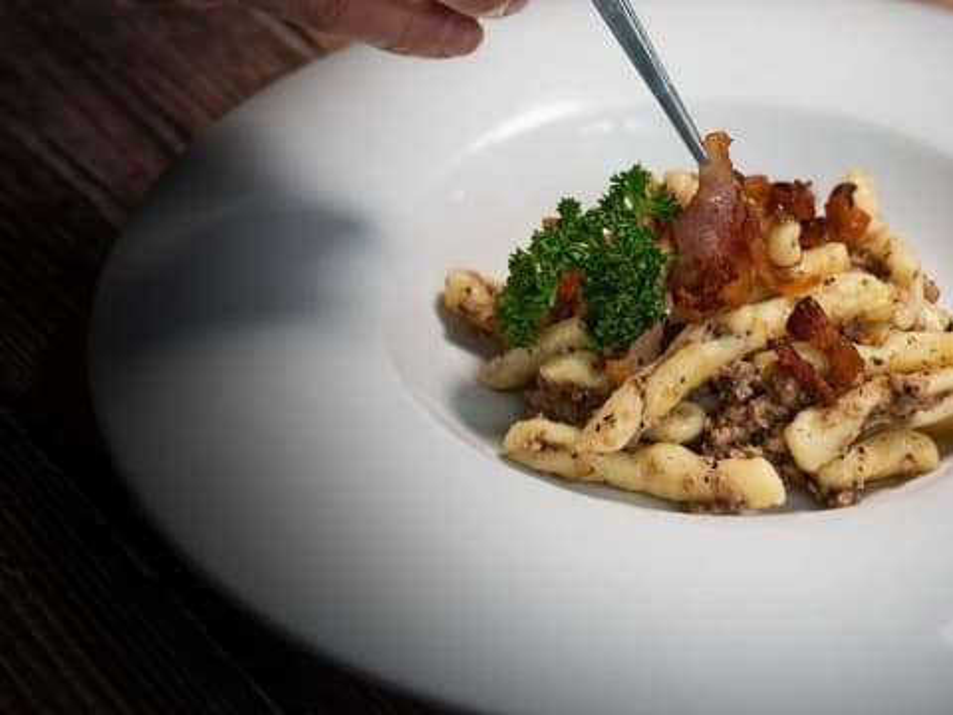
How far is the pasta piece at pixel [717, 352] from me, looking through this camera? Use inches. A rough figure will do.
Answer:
23 in
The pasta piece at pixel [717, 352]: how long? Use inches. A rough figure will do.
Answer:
3 in
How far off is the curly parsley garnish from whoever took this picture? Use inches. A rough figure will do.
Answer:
23 in
